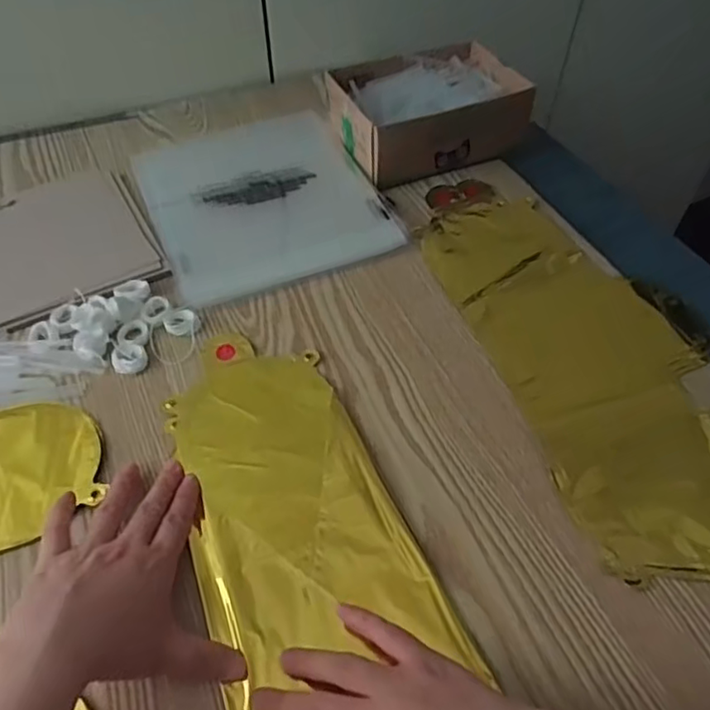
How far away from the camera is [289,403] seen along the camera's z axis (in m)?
0.452

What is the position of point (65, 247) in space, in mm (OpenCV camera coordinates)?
(-274, -102, 575)

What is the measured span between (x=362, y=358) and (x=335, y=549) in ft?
0.522

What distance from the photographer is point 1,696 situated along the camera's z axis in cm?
25.2

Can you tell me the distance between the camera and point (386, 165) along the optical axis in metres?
0.602

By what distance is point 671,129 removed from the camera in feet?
3.938

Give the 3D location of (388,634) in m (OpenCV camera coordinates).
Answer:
(0.018, 0.154, 0.334)

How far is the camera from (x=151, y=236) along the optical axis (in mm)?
575

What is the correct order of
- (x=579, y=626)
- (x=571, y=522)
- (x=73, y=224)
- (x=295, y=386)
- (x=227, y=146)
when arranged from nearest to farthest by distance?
(x=579, y=626)
(x=571, y=522)
(x=295, y=386)
(x=73, y=224)
(x=227, y=146)

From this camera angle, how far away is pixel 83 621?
0.942 ft

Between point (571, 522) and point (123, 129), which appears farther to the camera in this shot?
point (123, 129)

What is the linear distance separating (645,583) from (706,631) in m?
0.039

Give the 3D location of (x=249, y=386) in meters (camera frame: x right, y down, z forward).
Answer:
(-0.081, 0.024, 0.465)

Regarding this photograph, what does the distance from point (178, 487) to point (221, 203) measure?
12.06 inches

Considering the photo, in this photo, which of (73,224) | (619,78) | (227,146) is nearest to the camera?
(73,224)

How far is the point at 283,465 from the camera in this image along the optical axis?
16.63 inches

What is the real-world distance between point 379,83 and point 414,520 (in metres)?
0.488

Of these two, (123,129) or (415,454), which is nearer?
(415,454)

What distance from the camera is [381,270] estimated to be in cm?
55.4

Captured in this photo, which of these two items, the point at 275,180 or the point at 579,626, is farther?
the point at 275,180

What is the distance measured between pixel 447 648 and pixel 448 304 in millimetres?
279

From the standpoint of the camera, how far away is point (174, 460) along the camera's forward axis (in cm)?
42.5

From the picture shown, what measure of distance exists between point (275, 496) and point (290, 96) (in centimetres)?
54.7
